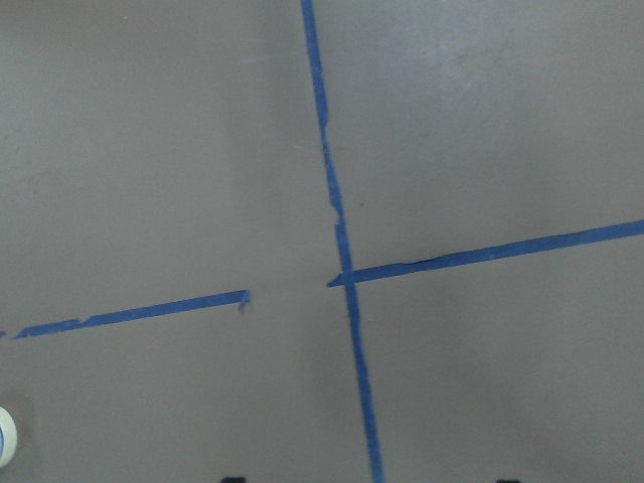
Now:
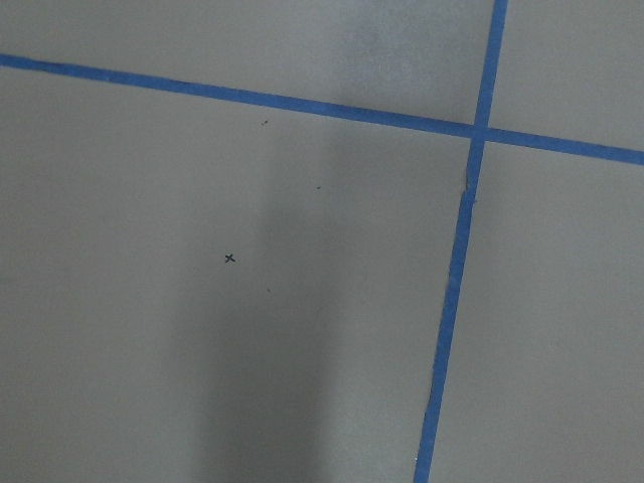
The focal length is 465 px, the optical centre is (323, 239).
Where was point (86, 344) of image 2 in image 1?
out of view
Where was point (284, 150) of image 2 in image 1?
out of view
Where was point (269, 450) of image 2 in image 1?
out of view
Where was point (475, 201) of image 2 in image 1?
out of view
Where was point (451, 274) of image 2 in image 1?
out of view
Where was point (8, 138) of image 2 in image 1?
[411, 345]
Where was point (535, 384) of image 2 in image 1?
out of view
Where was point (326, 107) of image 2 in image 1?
out of view
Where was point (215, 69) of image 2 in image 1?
[600, 208]
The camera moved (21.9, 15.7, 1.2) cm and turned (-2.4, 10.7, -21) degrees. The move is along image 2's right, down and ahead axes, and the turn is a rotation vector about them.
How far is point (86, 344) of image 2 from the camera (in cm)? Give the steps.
Same point in image 1: out of view, so can't triangulate
Depth ≈ 35.7 cm
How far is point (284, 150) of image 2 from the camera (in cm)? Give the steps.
Same point in image 1: out of view, so can't triangulate
Depth ≈ 35.7 cm
